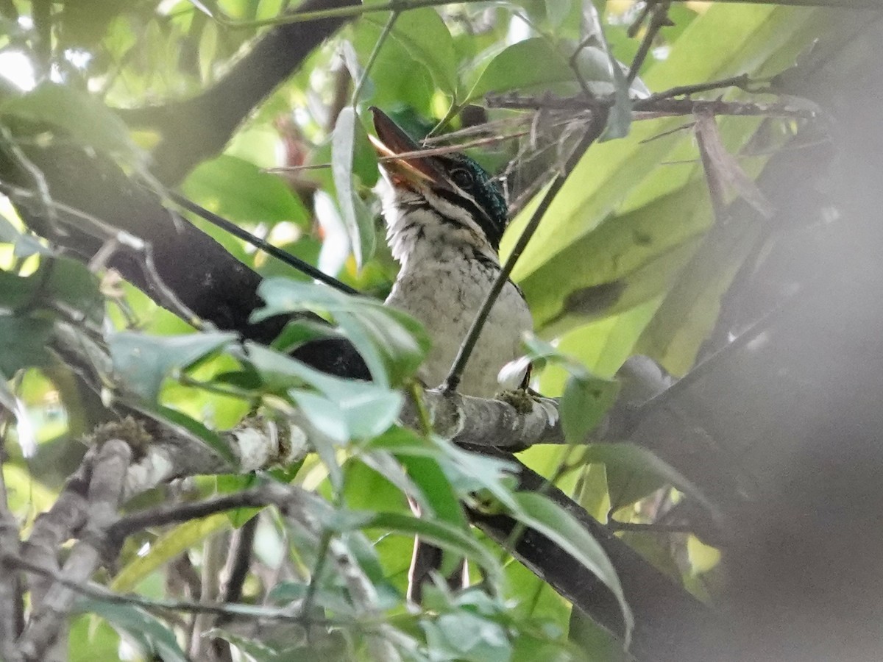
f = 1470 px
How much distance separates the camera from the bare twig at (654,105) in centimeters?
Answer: 80 cm.
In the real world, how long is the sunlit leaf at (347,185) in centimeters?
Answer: 7 cm.
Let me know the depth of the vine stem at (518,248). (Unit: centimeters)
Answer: 69 cm.
